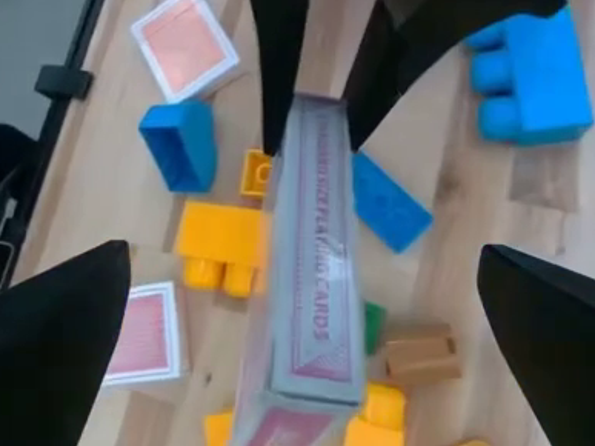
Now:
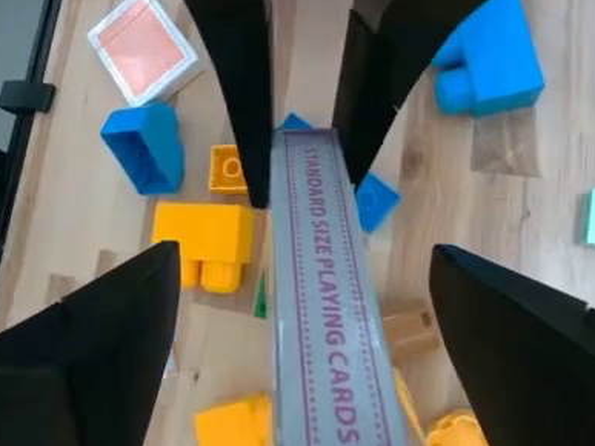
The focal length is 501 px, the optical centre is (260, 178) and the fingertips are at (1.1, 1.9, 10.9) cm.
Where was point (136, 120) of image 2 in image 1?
[174, 117]
